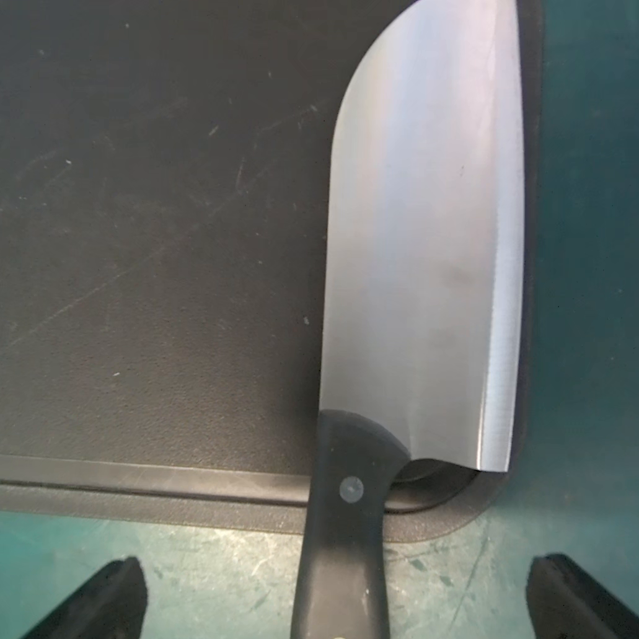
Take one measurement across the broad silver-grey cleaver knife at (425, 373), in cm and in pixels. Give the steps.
True span ≈ 6.9 cm
Edge pixels: (322, 364), (517, 381)
Span in pixels = √((517 - 322)² + (381 - 364)²) = 196 px
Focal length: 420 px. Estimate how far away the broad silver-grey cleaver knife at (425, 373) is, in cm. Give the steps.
Distance = focal length · true span / span in pixels = 420 · 6.9 / 196 = 14.8 cm
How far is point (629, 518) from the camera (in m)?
0.15
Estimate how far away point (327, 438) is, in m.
0.15
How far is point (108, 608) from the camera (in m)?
0.08
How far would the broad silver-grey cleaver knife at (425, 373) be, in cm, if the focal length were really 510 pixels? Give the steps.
Distance = focal length · true span / span in pixels = 510 · 6.9 / 196 = 18.0 cm
